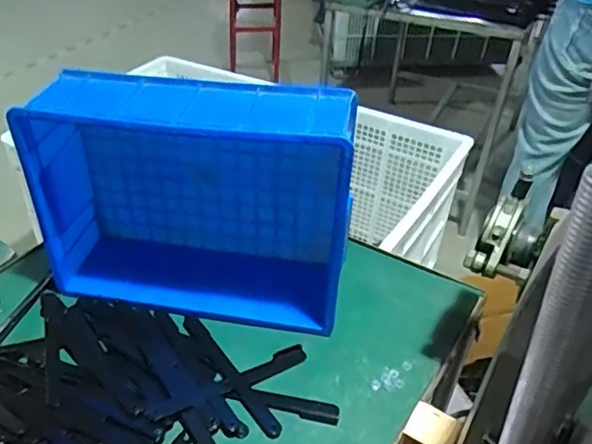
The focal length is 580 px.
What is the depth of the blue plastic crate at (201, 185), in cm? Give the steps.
Endpoints: (5, 120), (355, 120)
Physical size ≈ 47.2 cm
Size in pixels = 355 - 5 = 350 px
Depth = focal length · physical size / size in pixels = 580 · 47.2 / 350 = 78.2 cm
